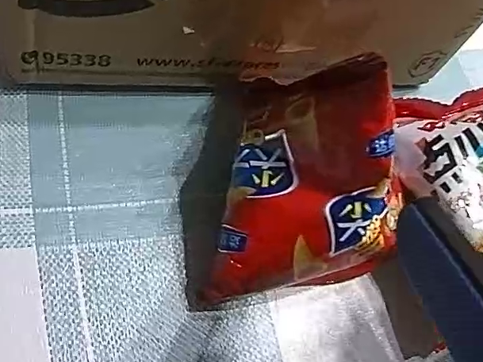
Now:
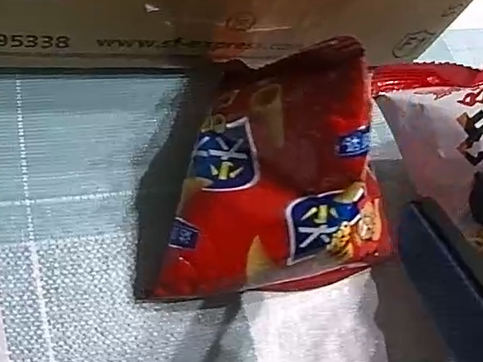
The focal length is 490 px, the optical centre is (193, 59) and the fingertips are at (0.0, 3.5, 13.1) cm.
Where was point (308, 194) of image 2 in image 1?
[343, 192]
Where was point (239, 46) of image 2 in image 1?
[267, 66]
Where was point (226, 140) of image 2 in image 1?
[265, 151]
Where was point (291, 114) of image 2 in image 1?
[323, 124]
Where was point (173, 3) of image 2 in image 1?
[207, 26]
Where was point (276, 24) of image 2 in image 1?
[302, 45]
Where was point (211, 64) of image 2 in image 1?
[238, 83]
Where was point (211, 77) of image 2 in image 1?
[237, 95]
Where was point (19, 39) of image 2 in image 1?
[64, 57]
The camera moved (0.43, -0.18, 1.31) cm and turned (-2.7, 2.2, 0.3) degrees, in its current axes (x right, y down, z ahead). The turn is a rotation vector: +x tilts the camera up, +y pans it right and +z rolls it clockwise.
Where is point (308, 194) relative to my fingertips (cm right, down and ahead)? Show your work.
In image 1: (343, 192)
Lens distortion: too large to triangulate
Depth ≈ 12.7 cm
Right of the camera ≈ 3.1 cm
Down from the camera ≈ 3.7 cm
Offset = (right, down, depth) - fingertips = (3.1, 3.7, 12.7) - (0.0, 3.5, 13.1) = (3.1, 0.2, -0.4) cm
Would closing now pinch that exact spot? maybe
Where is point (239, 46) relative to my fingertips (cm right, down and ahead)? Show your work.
In image 1: (267, 66)
Lens distortion: small
Without the rotation = (267, 66) rotated by (2.7, -2.2, -0.3) degrees = (248, 43)
Disparity in x = 248 - 239 = 9 px, too small to triangulate
Depth ≈ 16.8 cm
Right of the camera = (x - centre x) · depth / focal length = (239 - 193) · 16.8 / 490 = 1.6 cm
Down from the camera = (y - centre y) · depth / focal length = (46 - 59) · 16.8 / 490 = -0.4 cm
Offset = (right, down, depth) - fingertips = (1.6, -0.4, 16.8) - (0.0, 3.5, 13.1) = (1.6, -3.9, 3.7) cm
Would closing now pinch that exact spot? no
